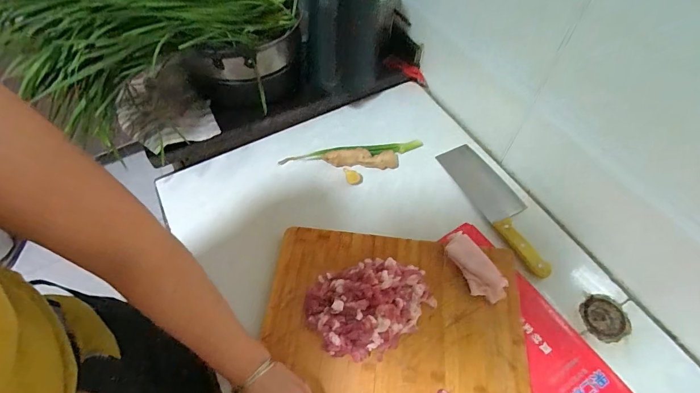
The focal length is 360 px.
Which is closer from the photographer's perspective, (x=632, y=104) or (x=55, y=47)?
(x=55, y=47)

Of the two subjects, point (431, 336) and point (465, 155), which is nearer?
point (431, 336)

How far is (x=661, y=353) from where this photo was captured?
0.53 meters

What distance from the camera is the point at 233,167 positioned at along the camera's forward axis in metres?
0.73

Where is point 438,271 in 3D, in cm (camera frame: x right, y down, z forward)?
(13.7, 11.5, 56.2)

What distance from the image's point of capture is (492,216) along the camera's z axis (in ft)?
2.15

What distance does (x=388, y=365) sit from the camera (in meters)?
0.49

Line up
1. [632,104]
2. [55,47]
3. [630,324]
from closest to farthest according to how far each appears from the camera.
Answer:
1. [55,47]
2. [630,324]
3. [632,104]

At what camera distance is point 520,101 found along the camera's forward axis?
0.67m

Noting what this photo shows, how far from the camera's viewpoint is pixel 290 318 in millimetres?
536

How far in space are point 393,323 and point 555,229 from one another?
34.1cm

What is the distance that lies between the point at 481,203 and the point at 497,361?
0.907 feet

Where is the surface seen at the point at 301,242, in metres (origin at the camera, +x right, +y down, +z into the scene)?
(-0.079, 0.075, 0.600)

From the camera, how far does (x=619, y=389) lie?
19.58 inches

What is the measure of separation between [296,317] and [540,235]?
0.43 meters

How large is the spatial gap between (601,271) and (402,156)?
0.39m

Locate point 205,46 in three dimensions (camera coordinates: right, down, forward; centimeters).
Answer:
(-22.6, -23.5, 57.1)

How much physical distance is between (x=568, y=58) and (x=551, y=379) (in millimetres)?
489

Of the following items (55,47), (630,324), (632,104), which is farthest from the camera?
(632,104)

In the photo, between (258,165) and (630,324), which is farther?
(258,165)

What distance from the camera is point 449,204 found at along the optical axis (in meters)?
0.68

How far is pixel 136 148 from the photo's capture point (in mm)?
656

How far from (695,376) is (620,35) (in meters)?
0.50
